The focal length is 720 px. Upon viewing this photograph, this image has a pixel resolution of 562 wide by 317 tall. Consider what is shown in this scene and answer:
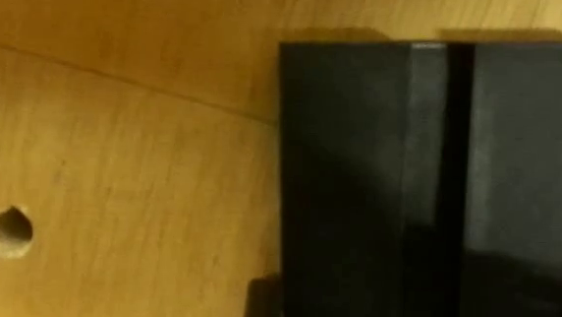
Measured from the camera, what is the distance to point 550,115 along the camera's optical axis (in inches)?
5.59

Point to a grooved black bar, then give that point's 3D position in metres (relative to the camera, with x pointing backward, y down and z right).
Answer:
(529,158), at (-0.144, 0.000, 0.049)

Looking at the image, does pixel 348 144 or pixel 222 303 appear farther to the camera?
pixel 222 303

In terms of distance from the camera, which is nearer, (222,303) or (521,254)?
(521,254)

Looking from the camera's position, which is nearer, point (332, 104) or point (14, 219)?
point (332, 104)

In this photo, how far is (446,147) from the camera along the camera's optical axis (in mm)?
151

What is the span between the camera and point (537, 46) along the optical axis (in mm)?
140

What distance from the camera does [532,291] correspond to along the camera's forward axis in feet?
0.485

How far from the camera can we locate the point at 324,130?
0.144 m

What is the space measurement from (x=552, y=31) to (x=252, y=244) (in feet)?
0.262

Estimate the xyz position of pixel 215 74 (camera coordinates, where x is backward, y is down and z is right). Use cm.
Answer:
(-15.8, -1.8, -1.4)

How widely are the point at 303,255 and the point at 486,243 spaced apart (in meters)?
0.038

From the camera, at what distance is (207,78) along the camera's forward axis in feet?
0.519

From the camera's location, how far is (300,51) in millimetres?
141

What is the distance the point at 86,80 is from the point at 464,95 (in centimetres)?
8.0

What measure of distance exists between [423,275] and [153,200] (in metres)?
0.063

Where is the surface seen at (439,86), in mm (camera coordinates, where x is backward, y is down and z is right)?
(-149, -15, 32)

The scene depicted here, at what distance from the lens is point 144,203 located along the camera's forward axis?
0.537 feet
